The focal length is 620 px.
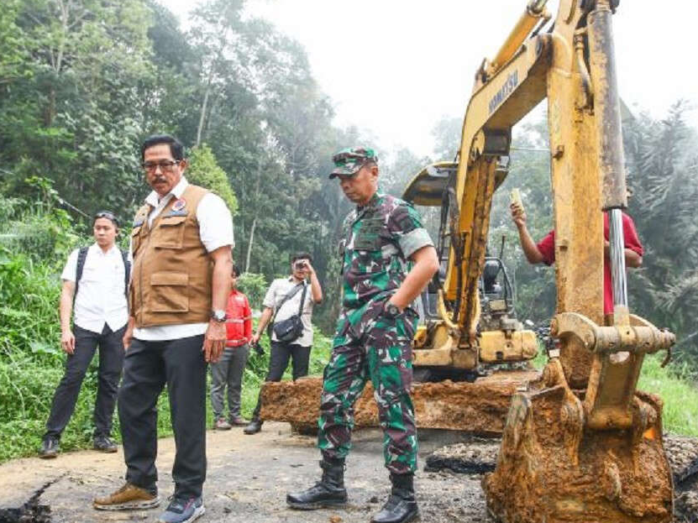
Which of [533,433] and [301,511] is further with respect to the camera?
[301,511]

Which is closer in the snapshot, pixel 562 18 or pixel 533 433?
pixel 533 433

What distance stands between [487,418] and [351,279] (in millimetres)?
2162

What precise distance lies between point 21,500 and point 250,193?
22.9m

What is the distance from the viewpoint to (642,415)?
2491 millimetres

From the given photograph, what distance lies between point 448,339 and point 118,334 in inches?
107

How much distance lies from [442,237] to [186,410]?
329 cm

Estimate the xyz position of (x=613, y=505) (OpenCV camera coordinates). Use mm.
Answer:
(1017, 940, 2408)

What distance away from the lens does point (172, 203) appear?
10.3 ft

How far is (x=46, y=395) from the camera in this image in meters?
5.38

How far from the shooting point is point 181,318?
2959 mm

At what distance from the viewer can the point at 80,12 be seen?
20.6 meters

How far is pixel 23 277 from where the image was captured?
6751 millimetres

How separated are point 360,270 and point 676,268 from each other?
20767mm

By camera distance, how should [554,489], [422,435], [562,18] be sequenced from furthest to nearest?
1. [422,435]
2. [562,18]
3. [554,489]

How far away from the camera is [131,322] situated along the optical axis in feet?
10.9

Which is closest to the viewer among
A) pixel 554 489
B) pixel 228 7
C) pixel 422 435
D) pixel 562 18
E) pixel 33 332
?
pixel 554 489

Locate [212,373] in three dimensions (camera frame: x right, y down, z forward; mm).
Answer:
(-1384, 1143, 6305)

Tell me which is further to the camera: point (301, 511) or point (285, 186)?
point (285, 186)

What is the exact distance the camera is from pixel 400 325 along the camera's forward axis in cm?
301

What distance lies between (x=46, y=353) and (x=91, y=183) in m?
12.5

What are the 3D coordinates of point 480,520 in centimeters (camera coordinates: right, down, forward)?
(62, 122, 294)

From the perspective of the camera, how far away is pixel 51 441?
14.6 ft
